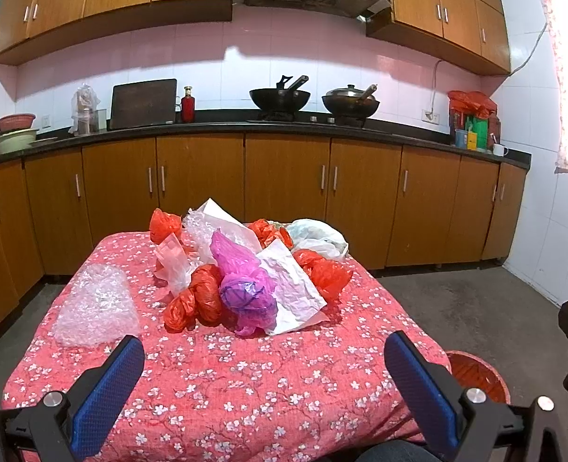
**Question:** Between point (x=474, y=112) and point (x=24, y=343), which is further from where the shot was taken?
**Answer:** Point (x=474, y=112).

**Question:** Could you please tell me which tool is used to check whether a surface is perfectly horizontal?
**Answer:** A spirit level

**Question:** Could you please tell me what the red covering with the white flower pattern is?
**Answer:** A tablecloth

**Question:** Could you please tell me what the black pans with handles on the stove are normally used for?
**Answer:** They are normally used for cooking food, such as by frying or stir-frying.

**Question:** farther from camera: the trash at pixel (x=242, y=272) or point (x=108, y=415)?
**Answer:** The trash at pixel (x=242, y=272).

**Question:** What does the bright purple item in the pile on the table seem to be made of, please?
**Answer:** Thin plastic

